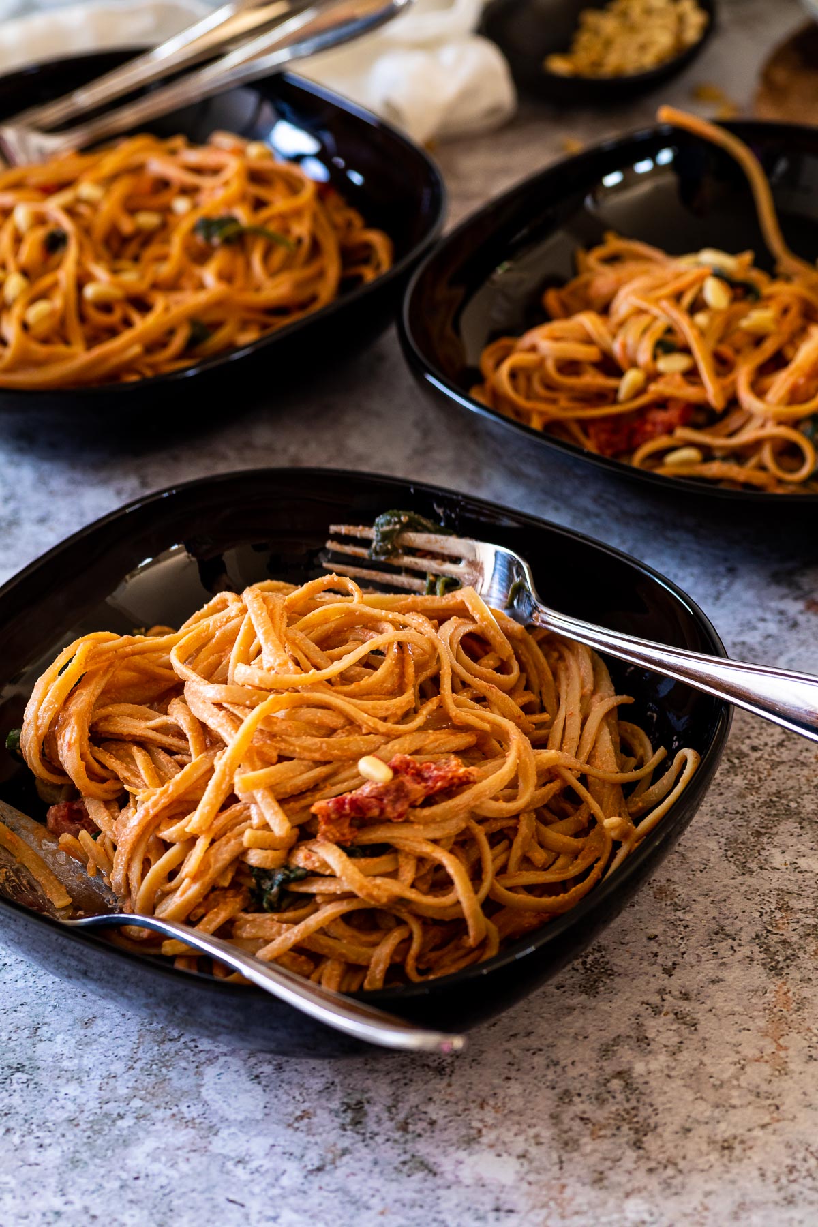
Input: The linguine pasta at (345, 777): how long?
a. 6.8 inches b. 3.2 inches
Output: a.
Input: checking depth order, the linguine pasta at (345, 777) or the fork handle at (294, 989) nearer the camera?
a. the fork handle b. the linguine pasta
Output: a.
